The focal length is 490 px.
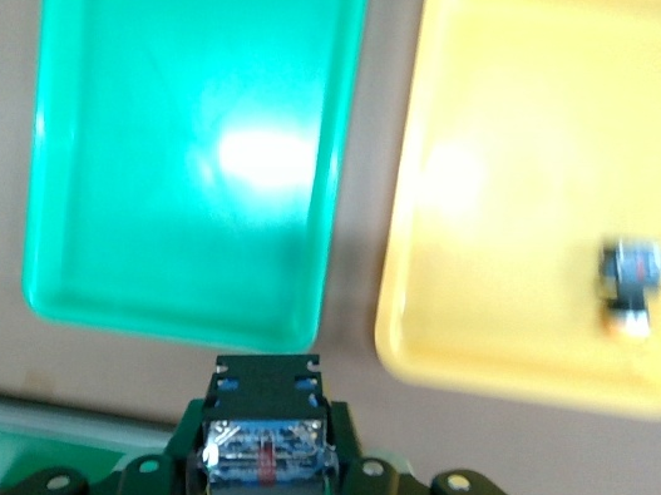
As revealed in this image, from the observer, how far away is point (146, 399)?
1.412 feet

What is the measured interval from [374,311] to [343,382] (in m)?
0.070

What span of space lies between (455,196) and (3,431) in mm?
407

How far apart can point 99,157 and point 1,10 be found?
14.6 cm

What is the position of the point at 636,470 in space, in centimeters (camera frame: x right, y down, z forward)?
(26.9, 19.7, 43.5)

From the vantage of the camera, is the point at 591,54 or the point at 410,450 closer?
the point at 591,54

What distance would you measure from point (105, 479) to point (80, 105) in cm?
37.4

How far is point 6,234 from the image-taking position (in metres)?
0.415

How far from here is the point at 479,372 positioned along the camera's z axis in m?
0.402

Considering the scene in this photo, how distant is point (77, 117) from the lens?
1.326 feet

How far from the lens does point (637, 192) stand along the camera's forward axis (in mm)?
409

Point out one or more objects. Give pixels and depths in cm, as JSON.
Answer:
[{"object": "green button", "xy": [265, 441], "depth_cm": 12.7}]

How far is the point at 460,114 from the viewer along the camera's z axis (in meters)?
0.402

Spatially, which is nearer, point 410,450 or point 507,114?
point 507,114

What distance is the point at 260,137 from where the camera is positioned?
1.330 ft

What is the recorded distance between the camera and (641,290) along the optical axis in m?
0.390

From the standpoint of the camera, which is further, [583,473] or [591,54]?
[583,473]

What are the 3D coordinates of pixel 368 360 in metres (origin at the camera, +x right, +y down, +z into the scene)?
(0.033, 0.099, 0.426)
